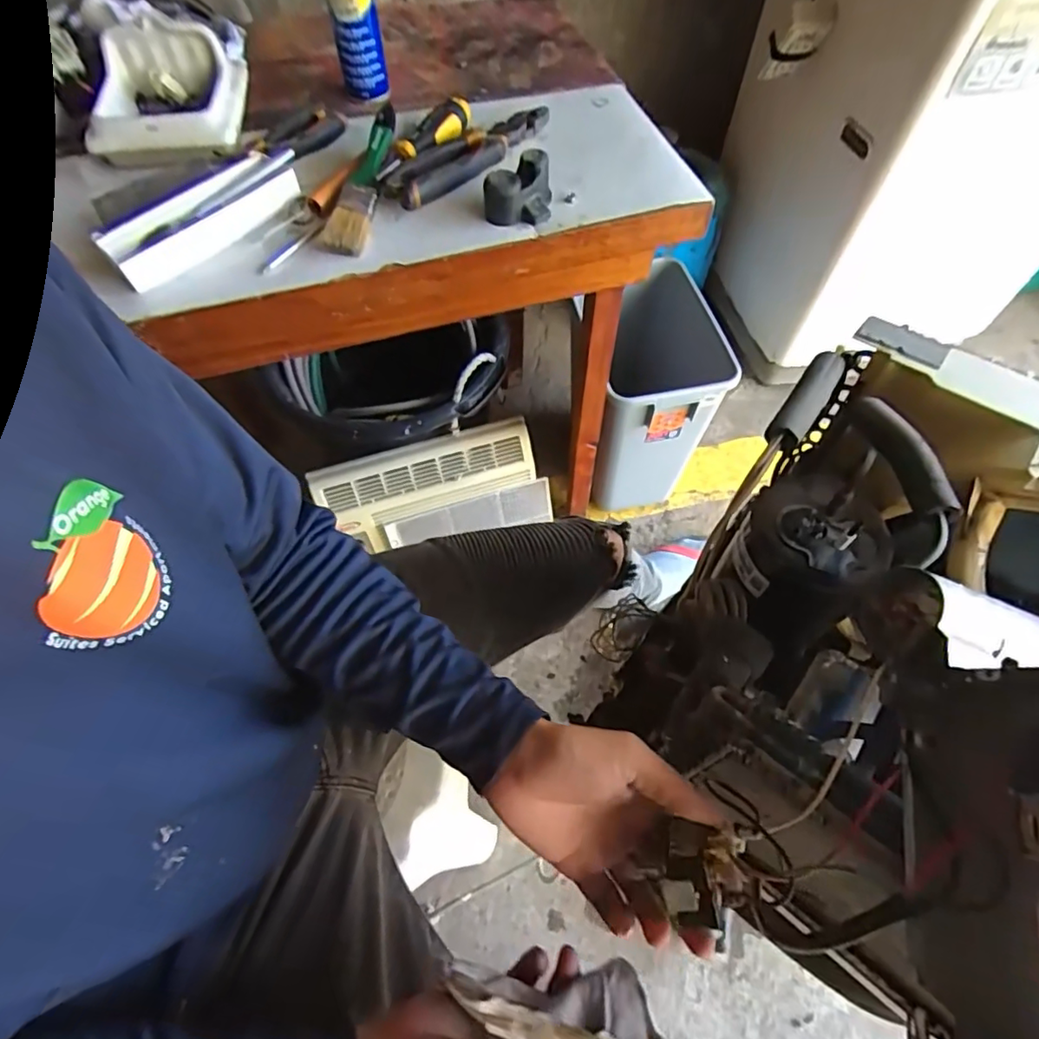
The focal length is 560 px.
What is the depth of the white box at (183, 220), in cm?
54.4
